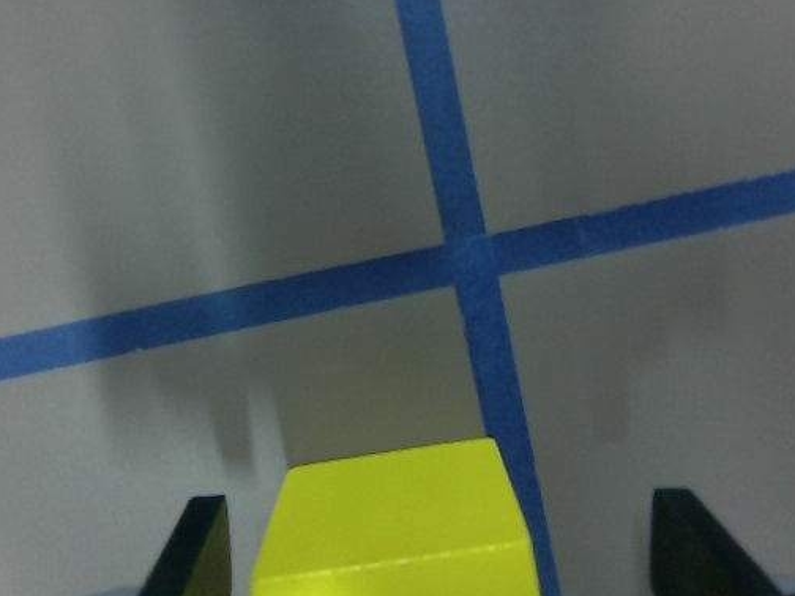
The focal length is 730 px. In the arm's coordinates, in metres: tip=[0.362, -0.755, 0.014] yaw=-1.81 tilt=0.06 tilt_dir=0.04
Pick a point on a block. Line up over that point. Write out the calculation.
Block: pixel (404, 538)
Where the gripper would land: (436, 512)
Error right in the picture ≈ -0.007 m
Error up in the picture ≈ 0.007 m (measured parallel to the ground, though from here the point appears below the landing spot)
Picture right, in the arm's axes = (cos(yaw), sin(yaw)) = (cos(-1.81), sin(-1.81)) = (-0.237, -0.972)
Picture up, in the arm's axes = (-sin(yaw), cos(yaw)) = (0.972, -0.237)
Move = error right · picture right + error up · picture up = -0.007 · (-0.237, -0.972) + 0.007 · (0.972, -0.237) = (0.008, 0.005) m
New position = tip + move = (0.362, -0.755) + (0.008, 0.005) = (0.370, -0.750) m
Length of the move = √(0.008² + 0.005²) = 0.009 m
Already lined up (within 0.02 m)? 0.009 < 0.02, so yes
